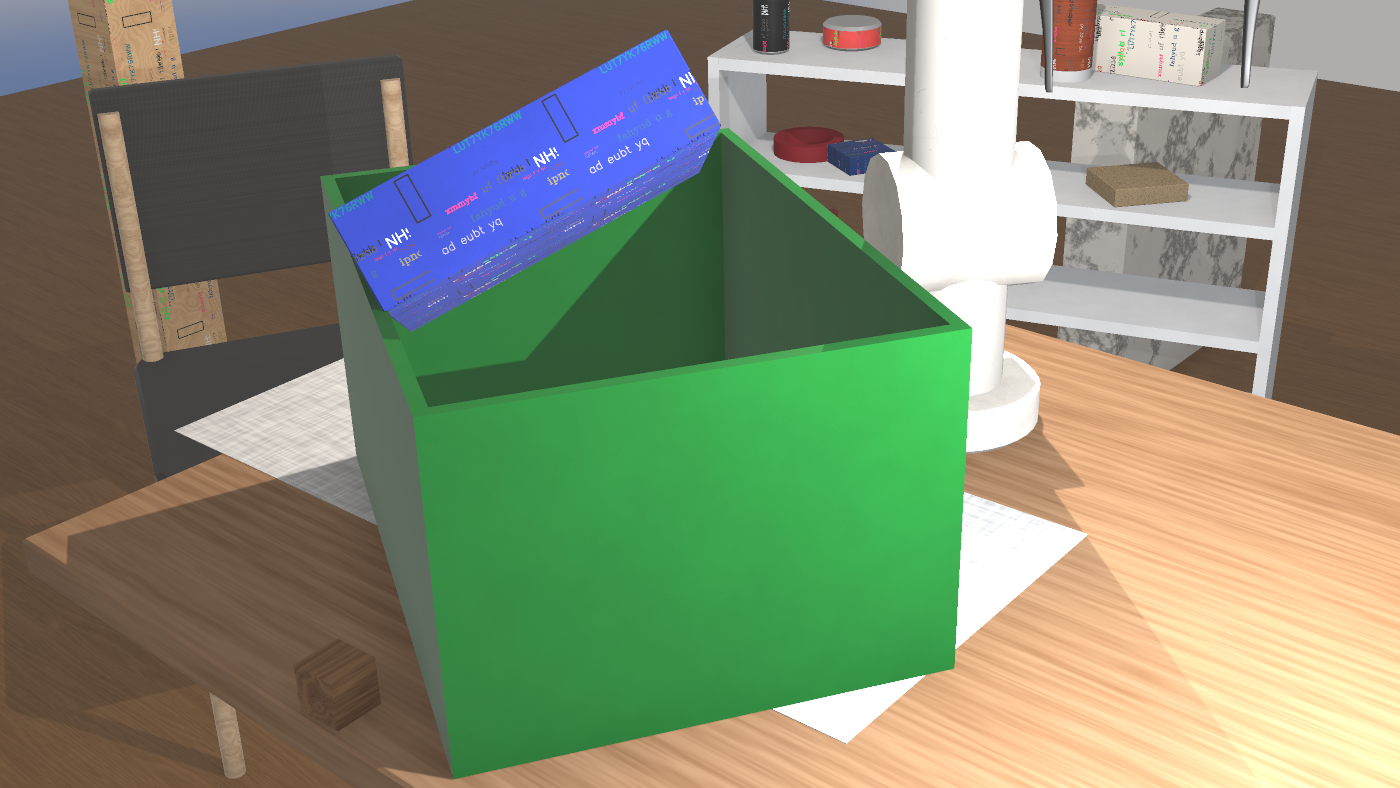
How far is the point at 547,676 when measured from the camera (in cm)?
88.4

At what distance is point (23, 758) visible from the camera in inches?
89.18

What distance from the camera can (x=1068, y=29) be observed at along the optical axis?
84.94 inches

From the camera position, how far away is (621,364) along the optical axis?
4.149ft

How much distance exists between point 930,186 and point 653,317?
0.240 meters

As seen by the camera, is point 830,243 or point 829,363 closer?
point 829,363

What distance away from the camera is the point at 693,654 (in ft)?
2.982

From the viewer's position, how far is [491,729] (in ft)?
2.909

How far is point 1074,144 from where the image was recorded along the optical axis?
298.1 cm

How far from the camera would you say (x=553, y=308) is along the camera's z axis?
1227 millimetres

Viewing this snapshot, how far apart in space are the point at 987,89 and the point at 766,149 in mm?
1377

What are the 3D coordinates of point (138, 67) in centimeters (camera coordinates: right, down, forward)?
(-84.5, -49.1, 247.0)

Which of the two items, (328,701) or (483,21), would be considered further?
(483,21)

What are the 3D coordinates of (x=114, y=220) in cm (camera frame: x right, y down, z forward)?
(-80.2, -23.8, 224.9)

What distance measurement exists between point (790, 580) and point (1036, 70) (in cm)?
150.2

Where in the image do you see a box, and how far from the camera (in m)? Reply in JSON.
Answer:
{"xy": [530, 183], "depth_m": 0.926}

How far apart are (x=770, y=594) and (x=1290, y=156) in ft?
4.720

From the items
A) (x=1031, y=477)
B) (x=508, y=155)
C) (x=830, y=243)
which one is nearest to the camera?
(x=508, y=155)
